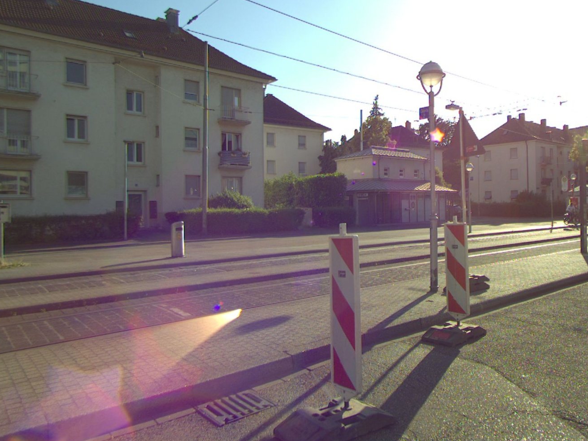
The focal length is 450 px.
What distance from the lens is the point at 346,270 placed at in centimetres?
1059

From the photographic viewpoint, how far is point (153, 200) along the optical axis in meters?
27.4

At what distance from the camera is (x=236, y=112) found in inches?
1178

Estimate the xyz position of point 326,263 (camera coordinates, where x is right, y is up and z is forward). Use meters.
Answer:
(0.83, -1.03, 11.14)

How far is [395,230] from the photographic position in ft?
84.2

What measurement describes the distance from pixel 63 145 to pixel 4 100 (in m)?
3.13

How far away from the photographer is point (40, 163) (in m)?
23.5

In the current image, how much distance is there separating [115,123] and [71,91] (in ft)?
9.07

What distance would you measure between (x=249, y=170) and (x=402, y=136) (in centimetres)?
4868

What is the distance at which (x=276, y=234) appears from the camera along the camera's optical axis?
81.5 feet

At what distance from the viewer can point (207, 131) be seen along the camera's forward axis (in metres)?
28.8

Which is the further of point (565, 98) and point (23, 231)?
point (23, 231)

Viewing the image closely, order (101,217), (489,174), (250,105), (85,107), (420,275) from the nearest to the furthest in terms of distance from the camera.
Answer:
1. (420,275)
2. (101,217)
3. (85,107)
4. (250,105)
5. (489,174)

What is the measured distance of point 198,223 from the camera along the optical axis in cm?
2424

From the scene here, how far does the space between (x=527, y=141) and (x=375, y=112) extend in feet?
74.8

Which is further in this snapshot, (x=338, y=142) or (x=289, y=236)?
(x=338, y=142)

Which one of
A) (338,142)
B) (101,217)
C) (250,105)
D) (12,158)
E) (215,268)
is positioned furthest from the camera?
(338,142)

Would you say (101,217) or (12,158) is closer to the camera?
(101,217)

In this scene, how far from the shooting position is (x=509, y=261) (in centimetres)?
1061

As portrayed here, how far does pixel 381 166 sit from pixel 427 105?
93.3 ft

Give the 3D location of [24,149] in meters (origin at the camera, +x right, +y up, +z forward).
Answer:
(-13.29, 3.43, 23.05)

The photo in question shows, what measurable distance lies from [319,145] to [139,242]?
3389 centimetres

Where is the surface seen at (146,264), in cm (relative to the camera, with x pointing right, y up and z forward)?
(-389, -110, 1225)
